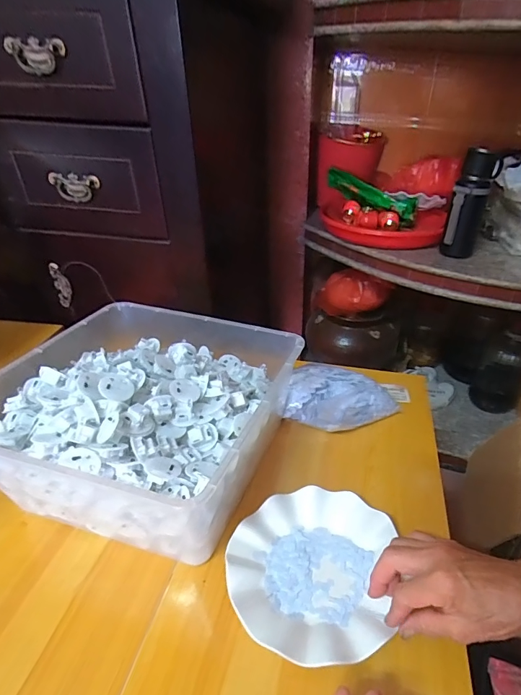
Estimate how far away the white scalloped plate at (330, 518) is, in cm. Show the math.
Endpoints: (311, 485), (311, 668)
True span: about 19.0 cm
Span in pixels = 668 - 485 = 183 px
Focal length: about 400 px
Distance = focal length * true span / span in pixels = 400 * 19.0 / 183 = 41.5 cm
